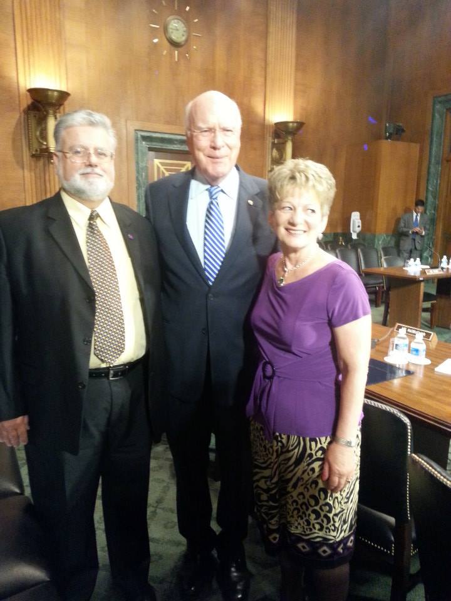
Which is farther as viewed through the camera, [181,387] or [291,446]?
[181,387]

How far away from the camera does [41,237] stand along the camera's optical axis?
1.51 m

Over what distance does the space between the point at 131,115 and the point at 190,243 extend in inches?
193

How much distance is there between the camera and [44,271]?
149 cm

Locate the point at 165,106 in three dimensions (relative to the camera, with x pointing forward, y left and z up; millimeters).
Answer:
(6152, 799, 2589)

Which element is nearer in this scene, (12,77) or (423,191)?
(12,77)

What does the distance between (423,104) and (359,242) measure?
2.79 metres

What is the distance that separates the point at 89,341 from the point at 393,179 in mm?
8250

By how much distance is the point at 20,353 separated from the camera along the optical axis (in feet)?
5.15

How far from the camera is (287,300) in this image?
55.0 inches

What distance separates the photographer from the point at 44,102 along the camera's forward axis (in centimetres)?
496

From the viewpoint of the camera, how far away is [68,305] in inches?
58.6

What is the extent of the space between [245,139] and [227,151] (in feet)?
18.5

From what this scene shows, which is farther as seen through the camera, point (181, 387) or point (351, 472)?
point (181, 387)

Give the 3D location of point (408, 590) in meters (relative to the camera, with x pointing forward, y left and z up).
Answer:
(1.70, -0.68, -1.07)

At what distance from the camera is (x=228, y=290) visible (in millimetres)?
1646

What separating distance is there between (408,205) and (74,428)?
8.71 m

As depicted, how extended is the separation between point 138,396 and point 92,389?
18cm

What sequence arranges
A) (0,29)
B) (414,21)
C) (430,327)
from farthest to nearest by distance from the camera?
(414,21) → (430,327) → (0,29)

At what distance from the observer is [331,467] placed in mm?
1341

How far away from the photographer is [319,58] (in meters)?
7.74

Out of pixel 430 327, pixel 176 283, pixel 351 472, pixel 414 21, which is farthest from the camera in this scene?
pixel 414 21

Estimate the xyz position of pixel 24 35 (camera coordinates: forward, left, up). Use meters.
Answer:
(5.05, 2.21, 2.90)
